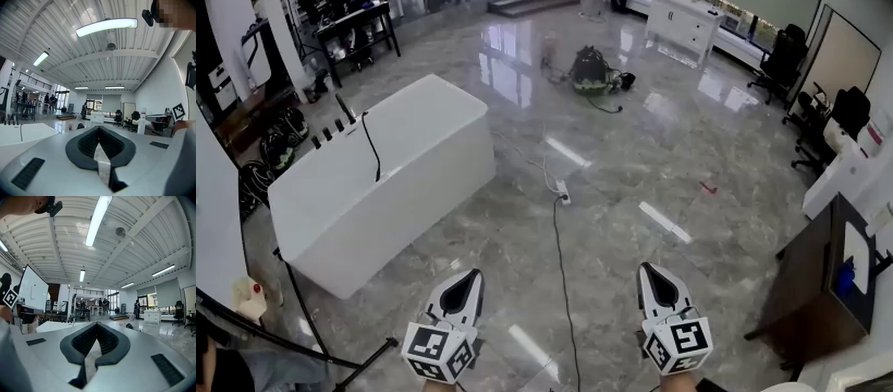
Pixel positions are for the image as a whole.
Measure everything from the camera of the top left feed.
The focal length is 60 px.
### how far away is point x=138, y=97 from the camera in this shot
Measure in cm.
~377.5 centimeters.

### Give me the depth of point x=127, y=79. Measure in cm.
~314.7 centimeters.

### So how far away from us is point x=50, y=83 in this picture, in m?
~6.106 meters.

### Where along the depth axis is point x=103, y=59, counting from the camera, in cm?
~196.1 centimeters.

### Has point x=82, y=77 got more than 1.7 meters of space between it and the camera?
Yes.

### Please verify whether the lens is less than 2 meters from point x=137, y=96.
No.

